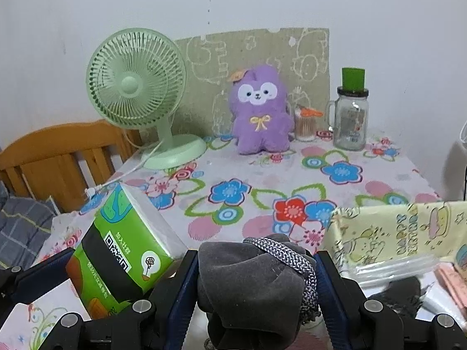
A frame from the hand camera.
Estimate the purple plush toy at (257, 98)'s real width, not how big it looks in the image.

Approximately 13 centimeters.

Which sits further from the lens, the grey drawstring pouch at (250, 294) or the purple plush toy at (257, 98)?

My answer is the purple plush toy.

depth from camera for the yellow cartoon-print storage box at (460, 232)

Depth: 23 centimeters.

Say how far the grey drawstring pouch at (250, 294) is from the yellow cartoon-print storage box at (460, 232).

It comes to 28 centimeters.

